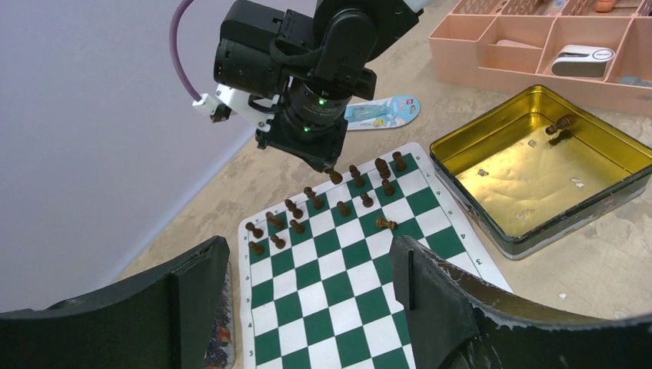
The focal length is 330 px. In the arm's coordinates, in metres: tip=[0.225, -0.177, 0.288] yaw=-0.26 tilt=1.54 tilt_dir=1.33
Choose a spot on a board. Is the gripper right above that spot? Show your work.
Board: at (322, 317)
Going straight down, the gripper lands at: (428, 368)
Gap right in the picture ≈ -0.122 m
Gap up in the picture ≈ 0.068 m
Picture right, in the arm's axes = (cos(yaw), sin(yaw)) = (cos(-0.26), sin(-0.26)) = (0.966, -0.257)
Picture up, in the arm's axes = (-sin(yaw), cos(yaw)) = (0.257, 0.966)
Move = gap right × picture right + gap up × picture up = -0.122 × (0.966, -0.257) + 0.068 × (0.257, 0.966) = (-0.100, 0.097) m
Goal = tip + move = (0.225, -0.177) + (-0.100, 0.097) = (0.125, -0.080) m
Length of the move = √((-0.100)² + 0.097²) = 0.139 m
Lined up (within 0.02 m)? 0.139 ≥ 0.02, so no
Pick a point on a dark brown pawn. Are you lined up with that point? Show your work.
Dark brown pawn: at (257, 231)
Going straight down, the gripper lands at: (428, 368)
Gap right in the picture ≈ -0.232 m
Gap up in the picture ≈ 0.216 m
Picture right, in the arm's axes = (cos(yaw), sin(yaw)) = (cos(-0.26), sin(-0.26)) = (0.966, -0.257)
Picture up, in the arm's axes = (-sin(yaw), cos(yaw)) = (0.257, 0.966)
Move = gap right × picture right + gap up × picture up = -0.232 × (0.966, -0.257) + 0.216 × (0.257, 0.966) = (-0.169, 0.268) m
Goal = tip + move = (0.225, -0.177) + (-0.169, 0.268) = (0.056, 0.091) m
Length of the move = √((-0.169)² + 0.268²) = 0.317 m
Lined up (within 0.02 m)? 0.317 ≥ 0.02, so no
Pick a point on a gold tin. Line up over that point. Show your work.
Gold tin: at (535, 182)
Going straight down, the gripper lands at: (428, 368)
Gap right in the picture ≈ 0.169 m
Gap up in the picture ≈ 0.192 m
Picture right, in the arm's axes = (cos(yaw), sin(yaw)) = (cos(-0.26), sin(-0.26)) = (0.966, -0.257)
Picture up, in the arm's axes = (-sin(yaw), cos(yaw)) = (0.257, 0.966)
Move = gap right × picture right + gap up × picture up = 0.169 × (0.966, -0.257) + 0.192 × (0.257, 0.966) = (0.213, 0.142) m
Goal = tip + move = (0.225, -0.177) + (0.213, 0.142) = (0.438, -0.035) m
Length of the move = √(0.213² + 0.142²) = 0.256 m
Already lined up (within 0.02 m)? 0.256 ≥ 0.02, so no
